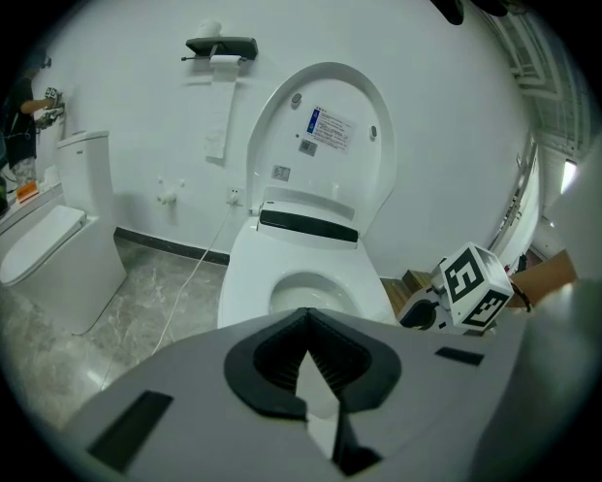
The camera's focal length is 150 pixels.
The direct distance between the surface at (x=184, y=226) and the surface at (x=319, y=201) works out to 74.0 centimeters.
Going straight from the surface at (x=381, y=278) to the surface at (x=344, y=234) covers 80.3 centimeters.
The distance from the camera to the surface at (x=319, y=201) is 45.5 centimeters.
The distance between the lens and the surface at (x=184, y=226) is 68.6 centimeters.
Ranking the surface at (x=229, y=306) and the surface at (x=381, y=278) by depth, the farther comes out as the surface at (x=381, y=278).
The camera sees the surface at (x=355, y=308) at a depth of 31.9 centimeters.
